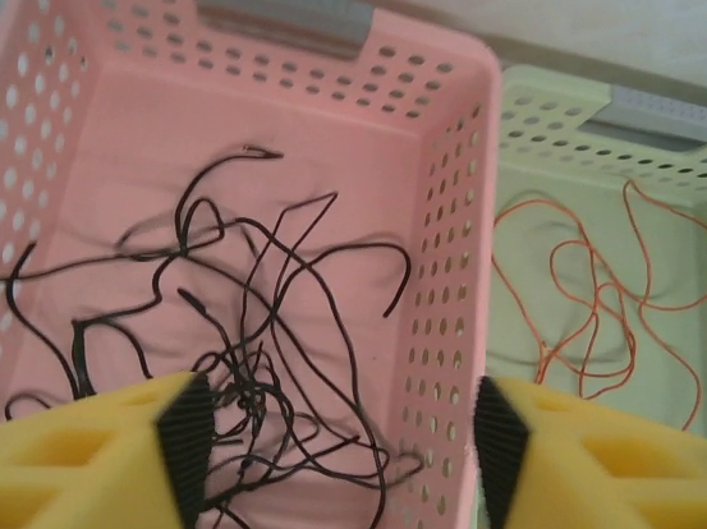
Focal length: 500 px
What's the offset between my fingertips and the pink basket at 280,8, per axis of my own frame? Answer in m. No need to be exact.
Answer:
left 0.03 metres, up 0.06 metres, forward 0.18 metres
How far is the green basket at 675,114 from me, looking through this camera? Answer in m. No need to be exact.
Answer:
0.26 metres
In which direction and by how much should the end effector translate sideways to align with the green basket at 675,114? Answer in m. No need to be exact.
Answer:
right 0.17 metres
